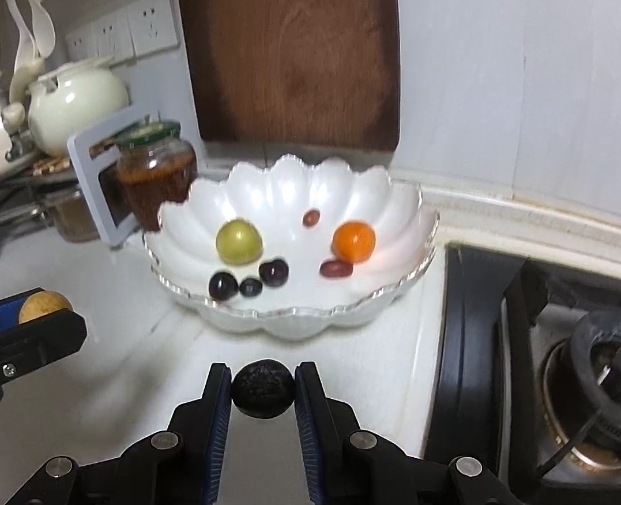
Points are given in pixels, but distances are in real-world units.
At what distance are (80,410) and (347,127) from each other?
0.392 meters

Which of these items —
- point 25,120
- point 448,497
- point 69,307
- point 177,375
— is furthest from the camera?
point 25,120

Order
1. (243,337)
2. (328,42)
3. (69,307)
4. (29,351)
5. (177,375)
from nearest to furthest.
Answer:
(29,351)
(69,307)
(177,375)
(243,337)
(328,42)

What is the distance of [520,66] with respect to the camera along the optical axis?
307 millimetres

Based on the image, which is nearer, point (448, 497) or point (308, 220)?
point (448, 497)

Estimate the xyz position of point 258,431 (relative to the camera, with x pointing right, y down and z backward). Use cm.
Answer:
(-3.4, 12.4, -22.3)

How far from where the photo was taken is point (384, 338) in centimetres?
29.1

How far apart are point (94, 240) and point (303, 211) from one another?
31.1 centimetres

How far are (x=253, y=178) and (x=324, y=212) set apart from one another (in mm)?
98

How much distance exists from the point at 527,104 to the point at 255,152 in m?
0.365

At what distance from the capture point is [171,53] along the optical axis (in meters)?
0.425

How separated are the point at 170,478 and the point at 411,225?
32.7 centimetres

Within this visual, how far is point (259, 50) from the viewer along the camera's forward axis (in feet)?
1.206

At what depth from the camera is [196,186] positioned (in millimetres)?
400

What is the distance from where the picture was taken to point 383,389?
248 mm

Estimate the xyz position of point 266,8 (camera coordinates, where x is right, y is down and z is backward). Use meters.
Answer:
(-0.040, -0.278, -0.334)

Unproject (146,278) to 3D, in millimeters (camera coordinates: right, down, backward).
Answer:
(-186, 28, -375)

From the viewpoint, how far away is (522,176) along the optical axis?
37.8 centimetres

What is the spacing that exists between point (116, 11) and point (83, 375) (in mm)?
514

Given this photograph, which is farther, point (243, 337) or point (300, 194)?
point (300, 194)

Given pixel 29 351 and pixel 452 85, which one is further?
pixel 452 85

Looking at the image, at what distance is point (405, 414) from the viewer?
0.754 ft

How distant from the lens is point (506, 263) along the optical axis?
35.8 centimetres
